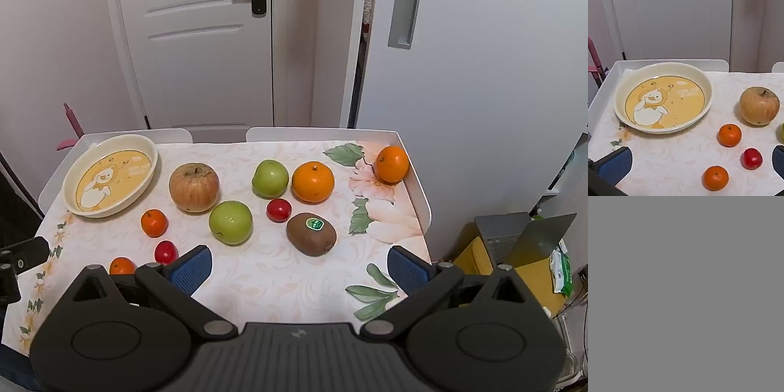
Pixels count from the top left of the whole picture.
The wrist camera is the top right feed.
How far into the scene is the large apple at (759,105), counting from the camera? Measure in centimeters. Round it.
about 36 cm
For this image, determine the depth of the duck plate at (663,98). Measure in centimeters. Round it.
about 45 cm
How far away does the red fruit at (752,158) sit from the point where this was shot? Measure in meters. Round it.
about 0.32 m
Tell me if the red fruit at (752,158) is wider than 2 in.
no
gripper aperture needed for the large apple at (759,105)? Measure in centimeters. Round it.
about 7 cm
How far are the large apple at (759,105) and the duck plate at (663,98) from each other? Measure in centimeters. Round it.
about 20 cm
